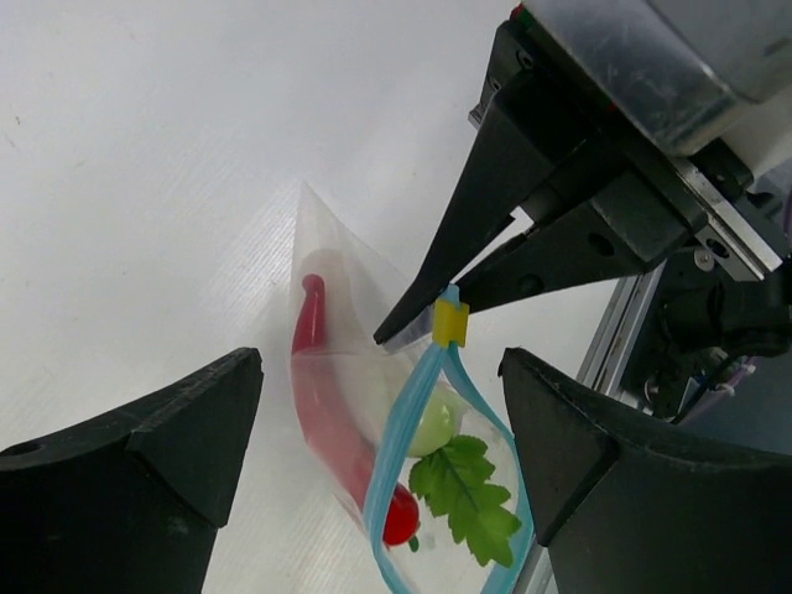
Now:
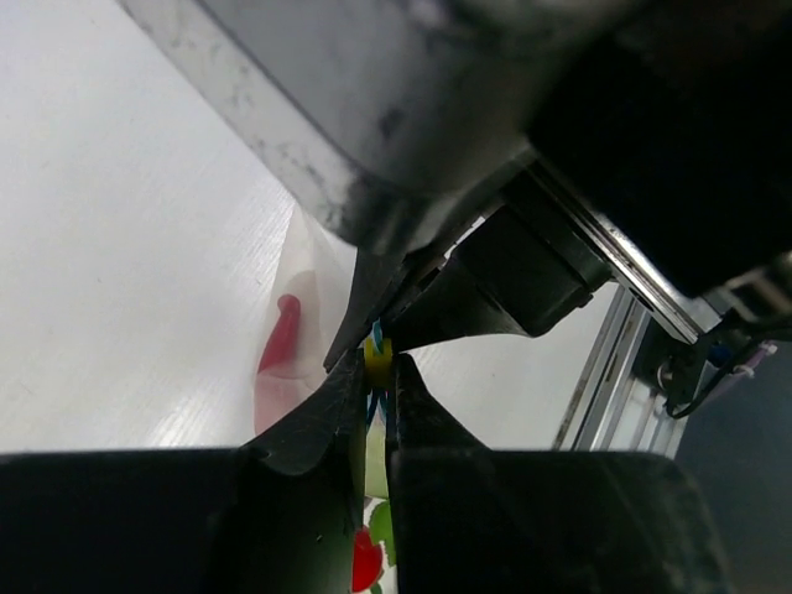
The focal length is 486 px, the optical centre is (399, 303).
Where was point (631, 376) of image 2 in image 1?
[620, 389]
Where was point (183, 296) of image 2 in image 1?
[202, 292]
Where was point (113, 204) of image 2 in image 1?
[141, 203]
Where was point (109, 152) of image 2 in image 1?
[140, 155]
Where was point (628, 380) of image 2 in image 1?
[617, 392]
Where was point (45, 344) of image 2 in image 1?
[69, 331]
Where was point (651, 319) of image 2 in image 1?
[639, 335]
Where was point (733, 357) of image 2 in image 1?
[710, 376]
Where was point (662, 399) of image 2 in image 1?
[649, 411]
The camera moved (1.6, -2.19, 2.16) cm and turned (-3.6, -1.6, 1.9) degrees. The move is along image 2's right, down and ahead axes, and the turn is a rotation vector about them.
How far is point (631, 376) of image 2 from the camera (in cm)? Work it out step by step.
Match in image 1: (620, 389)
Lens distortion: small
Corrected for the turn = (620, 389) rotated by (3.6, 1.6, -1.9) degrees = (637, 351)
Disparity in y = 351 - 376 = -25 px
Pixels from centre = 351 - 303 = 48 px
Depth = (focal length * move down - pixels from centre * move ahead) / disparity = (486 * (-2.19) - 48 * 2.16) / (-25) = (-1064.34 - 103.68) / (-25) = -1168.02 / (-25) = 46.7 cm
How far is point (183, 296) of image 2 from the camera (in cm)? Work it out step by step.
Match in image 1: (202, 292)
Lens distortion: small
Corrected for the turn = (202, 292) rotated by (3.6, 1.6, -1.9) degrees = (216, 268)
Disparity in x = 216 - 183 = 33 px
Pixels from centre = 216 - 399 = -183 px
Depth = (focal length * move right - pixels from centre * move ahead) / disparity = (486 * 1.6 - (-183) * 2.16) / 33 = (777.6 - (-395.28)) / 33 = 1172.88 / 33 = 35.5 cm
